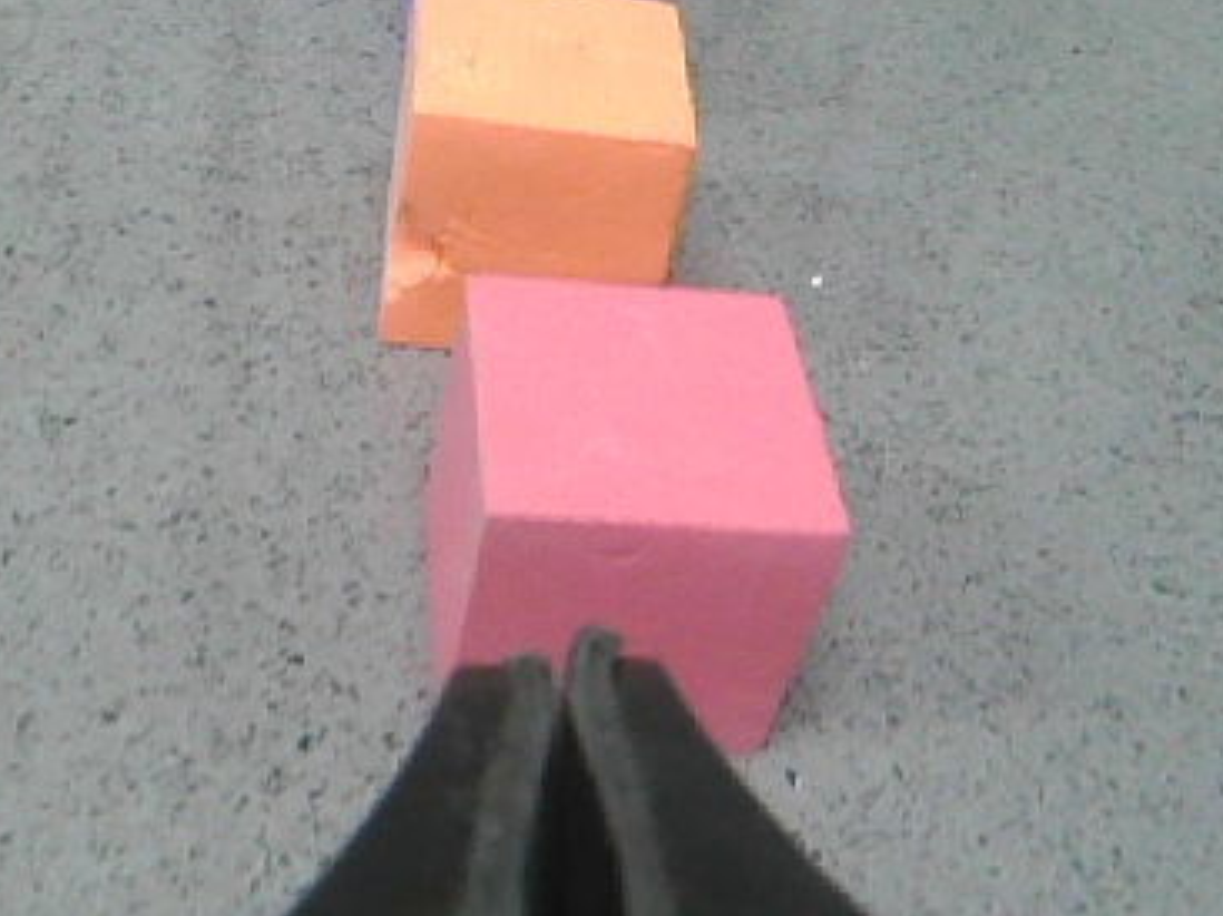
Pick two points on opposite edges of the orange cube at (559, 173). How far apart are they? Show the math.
Physical span ≈ 5.9 cm
Edges: (398, 153), (686, 189)
Span in pixels = √((686 − 398)² + (189 − 153)²) = 290 px
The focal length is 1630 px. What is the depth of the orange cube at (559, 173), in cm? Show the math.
Distance from the camera = focal length × physical span ÷ span in pixels = 1630 × 5.9 ÷ 290 = 33.2 cm
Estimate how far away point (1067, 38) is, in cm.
52.7
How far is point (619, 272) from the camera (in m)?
0.349
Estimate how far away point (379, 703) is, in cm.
29.2
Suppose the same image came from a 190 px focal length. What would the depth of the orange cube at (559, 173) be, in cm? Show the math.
Distance from the camera = focal length × physical span ÷ span in pixels = 190 × 5.9 ÷ 290 = 3.9 cm
